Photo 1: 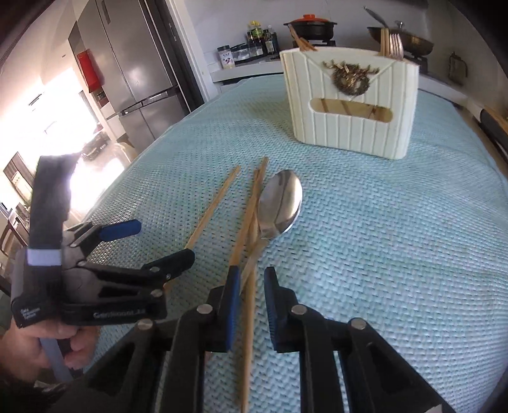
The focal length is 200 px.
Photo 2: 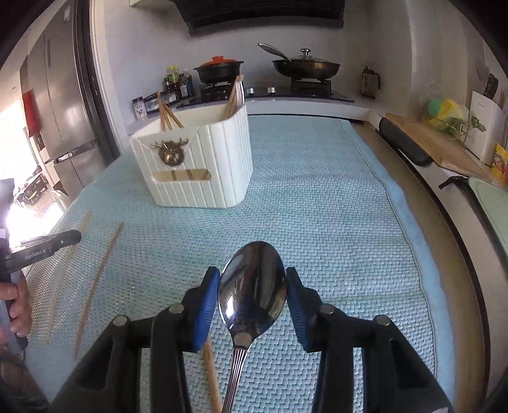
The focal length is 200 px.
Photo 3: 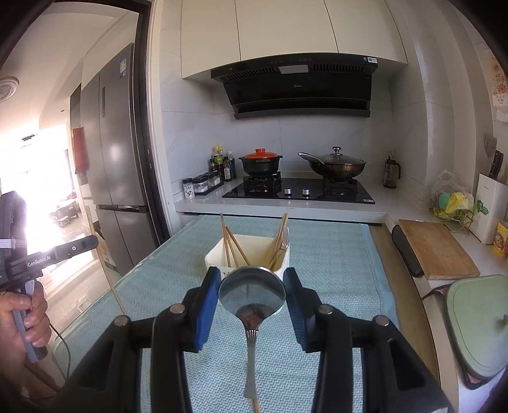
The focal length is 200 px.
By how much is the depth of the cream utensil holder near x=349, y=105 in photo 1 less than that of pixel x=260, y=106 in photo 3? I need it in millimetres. 926
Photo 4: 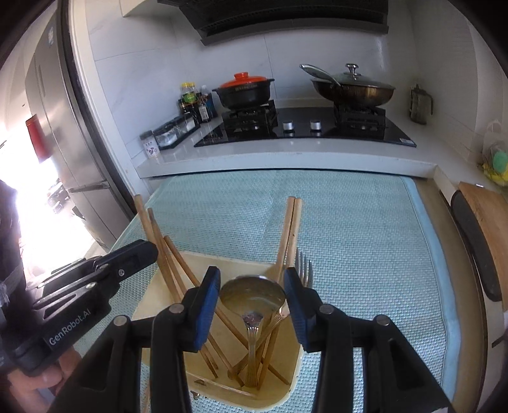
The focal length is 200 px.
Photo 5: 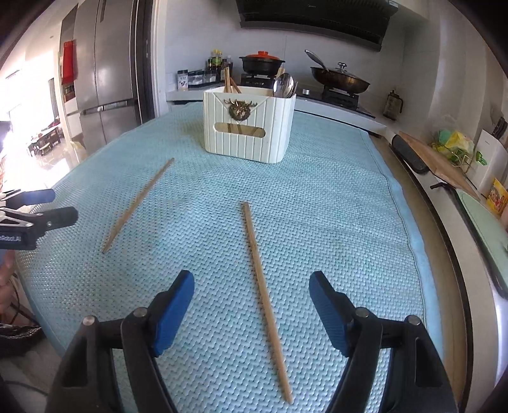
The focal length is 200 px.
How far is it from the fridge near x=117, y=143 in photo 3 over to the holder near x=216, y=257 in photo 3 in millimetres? 1043
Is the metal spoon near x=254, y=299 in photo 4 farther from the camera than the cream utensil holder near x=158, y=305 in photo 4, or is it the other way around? cream utensil holder
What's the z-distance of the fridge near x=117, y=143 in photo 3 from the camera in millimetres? 914
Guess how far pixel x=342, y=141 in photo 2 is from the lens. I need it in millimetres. 432
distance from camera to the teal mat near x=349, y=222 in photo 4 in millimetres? 343
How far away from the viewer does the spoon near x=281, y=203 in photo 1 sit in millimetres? 152
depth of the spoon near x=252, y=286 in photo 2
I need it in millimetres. 103
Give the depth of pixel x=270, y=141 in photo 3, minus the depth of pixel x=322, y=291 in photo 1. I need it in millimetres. 1138
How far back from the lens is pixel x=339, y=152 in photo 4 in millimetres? 428
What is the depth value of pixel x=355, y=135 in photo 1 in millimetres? 190
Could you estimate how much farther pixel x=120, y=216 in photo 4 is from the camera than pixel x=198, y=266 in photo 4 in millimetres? 654
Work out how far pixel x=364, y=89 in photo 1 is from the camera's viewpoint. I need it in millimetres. 138
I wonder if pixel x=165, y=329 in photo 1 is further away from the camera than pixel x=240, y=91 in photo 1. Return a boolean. false
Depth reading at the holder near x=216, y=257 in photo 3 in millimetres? 420
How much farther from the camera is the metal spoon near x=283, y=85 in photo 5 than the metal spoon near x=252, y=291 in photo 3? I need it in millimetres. 206
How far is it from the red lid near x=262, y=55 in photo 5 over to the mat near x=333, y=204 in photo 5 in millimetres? 964
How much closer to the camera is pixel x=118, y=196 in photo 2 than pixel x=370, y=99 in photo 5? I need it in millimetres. 566
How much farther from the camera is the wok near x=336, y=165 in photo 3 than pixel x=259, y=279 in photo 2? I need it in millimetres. 714
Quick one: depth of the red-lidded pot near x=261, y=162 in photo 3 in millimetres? 1001
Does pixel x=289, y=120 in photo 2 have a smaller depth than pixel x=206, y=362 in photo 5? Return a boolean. false
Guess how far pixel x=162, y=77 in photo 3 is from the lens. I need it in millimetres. 735
